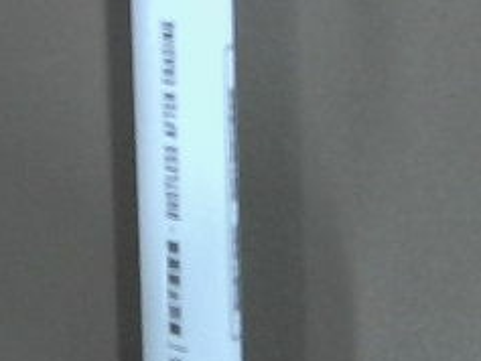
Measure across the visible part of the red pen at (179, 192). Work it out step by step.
Actual span ≈ 1.6 cm
Edge pixels: (134, 194), (238, 191)
Span in pixels = √((238 − 134)² + (194 − 191)²) = 104 px
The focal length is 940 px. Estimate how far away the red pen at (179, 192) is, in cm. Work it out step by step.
Depth = focal length × actual span / span in pixels = 940 × 1.6 / 104 = 14.5 cm
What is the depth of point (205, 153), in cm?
14.2
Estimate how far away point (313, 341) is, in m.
0.157
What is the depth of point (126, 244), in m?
0.156
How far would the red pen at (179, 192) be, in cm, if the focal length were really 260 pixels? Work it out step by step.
Depth = focal length × actual span / span in pixels = 260 × 1.6 / 104 = 4.0 cm
